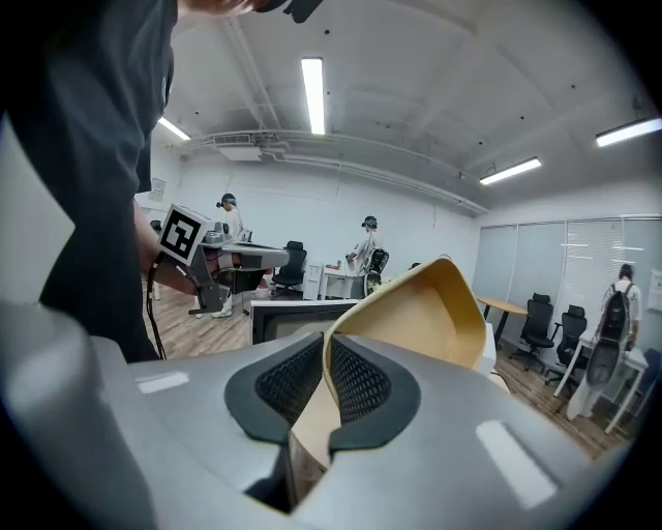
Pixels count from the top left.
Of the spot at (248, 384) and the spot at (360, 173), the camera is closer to the spot at (248, 384).
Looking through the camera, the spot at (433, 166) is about 323 cm away.
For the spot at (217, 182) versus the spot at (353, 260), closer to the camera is the spot at (353, 260).
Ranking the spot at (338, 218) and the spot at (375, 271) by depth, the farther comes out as the spot at (338, 218).
